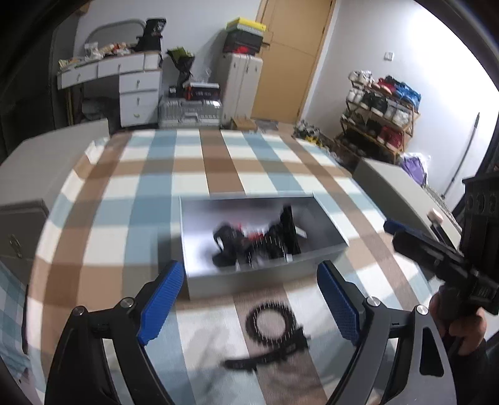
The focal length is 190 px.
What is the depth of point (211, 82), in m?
1.604
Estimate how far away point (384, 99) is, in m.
1.031
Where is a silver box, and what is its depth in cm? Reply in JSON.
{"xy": [201, 215], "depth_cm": 22.9}
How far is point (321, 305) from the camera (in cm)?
20.7
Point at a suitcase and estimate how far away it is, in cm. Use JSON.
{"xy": [238, 72], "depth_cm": 124.3}
